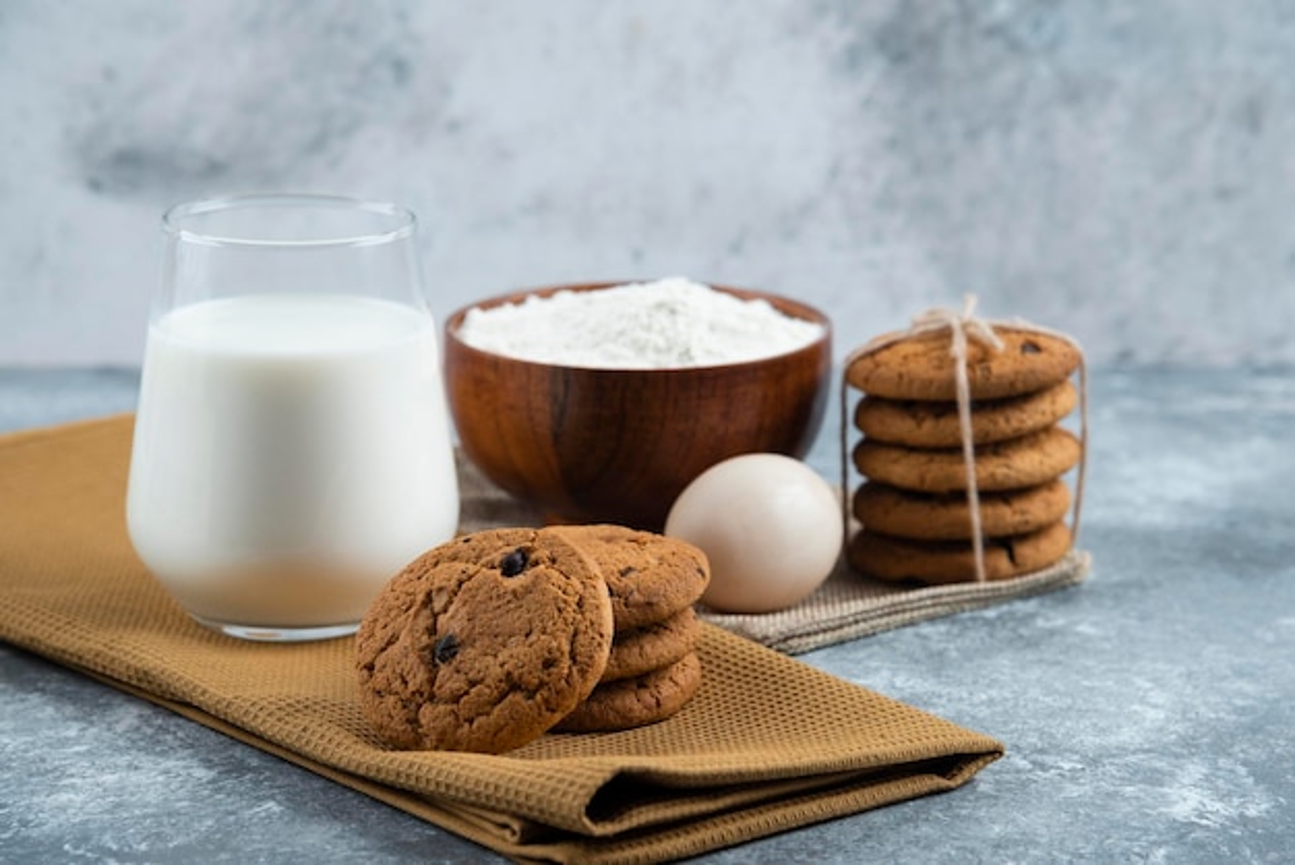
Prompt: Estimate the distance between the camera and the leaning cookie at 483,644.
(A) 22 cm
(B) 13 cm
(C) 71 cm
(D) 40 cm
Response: C

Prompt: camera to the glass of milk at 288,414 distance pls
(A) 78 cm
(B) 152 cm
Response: A

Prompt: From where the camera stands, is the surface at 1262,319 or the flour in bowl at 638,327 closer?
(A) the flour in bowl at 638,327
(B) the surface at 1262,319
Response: A

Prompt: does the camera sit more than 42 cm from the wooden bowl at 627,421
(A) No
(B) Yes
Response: B

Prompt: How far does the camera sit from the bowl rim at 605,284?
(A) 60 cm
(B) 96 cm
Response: B

